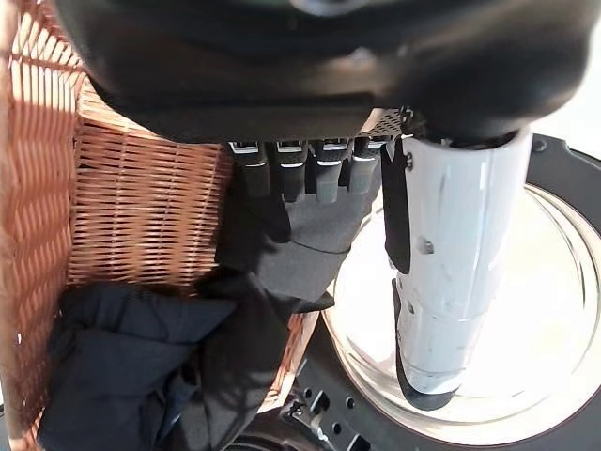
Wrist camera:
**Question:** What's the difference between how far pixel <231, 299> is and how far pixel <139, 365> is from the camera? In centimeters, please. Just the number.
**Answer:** 5.2

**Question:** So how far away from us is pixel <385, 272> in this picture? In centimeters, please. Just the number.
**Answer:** 37.3

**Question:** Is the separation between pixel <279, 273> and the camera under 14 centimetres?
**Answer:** no

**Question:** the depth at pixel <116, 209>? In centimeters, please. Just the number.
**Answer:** 21.4

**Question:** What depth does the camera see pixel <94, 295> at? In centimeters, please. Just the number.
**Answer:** 20.9

